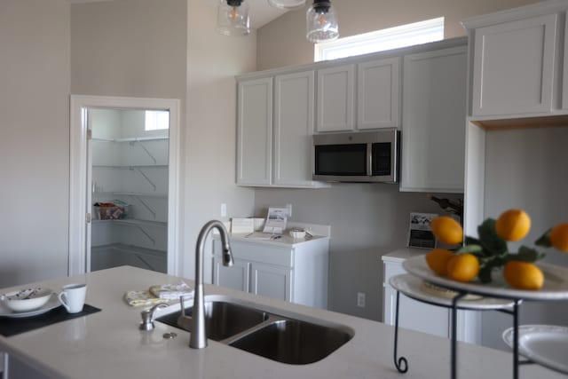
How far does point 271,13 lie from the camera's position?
382 cm

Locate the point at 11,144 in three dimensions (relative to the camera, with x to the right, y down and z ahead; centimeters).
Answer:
(-204, -34, 298)

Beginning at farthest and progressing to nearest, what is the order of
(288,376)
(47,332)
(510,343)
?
(47,332) → (288,376) → (510,343)

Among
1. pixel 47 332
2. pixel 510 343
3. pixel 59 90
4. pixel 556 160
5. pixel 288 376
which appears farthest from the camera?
pixel 59 90

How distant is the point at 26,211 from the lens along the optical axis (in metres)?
3.08

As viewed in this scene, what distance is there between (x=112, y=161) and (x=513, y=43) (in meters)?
4.60

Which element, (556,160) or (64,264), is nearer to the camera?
(556,160)

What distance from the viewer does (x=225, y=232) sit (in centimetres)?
120

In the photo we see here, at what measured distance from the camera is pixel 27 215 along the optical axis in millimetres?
3082

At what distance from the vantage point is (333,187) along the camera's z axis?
359 cm

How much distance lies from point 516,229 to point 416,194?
2.45 metres

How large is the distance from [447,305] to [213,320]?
3.81 ft

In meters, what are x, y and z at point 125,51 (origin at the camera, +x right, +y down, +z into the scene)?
(-1.31, -1.15, 3.32)

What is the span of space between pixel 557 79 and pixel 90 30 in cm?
330

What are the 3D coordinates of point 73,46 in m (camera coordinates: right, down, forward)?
(-1.72, -1.16, 3.26)

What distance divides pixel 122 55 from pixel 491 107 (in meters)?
2.79

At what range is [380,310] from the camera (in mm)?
3336

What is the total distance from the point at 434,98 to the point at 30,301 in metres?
2.59

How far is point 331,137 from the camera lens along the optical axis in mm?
3215

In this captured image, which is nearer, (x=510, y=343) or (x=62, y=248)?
(x=510, y=343)

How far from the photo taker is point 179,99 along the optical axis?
11.2 ft

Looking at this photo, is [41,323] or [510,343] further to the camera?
[41,323]

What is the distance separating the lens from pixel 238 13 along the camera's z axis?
1.65 m
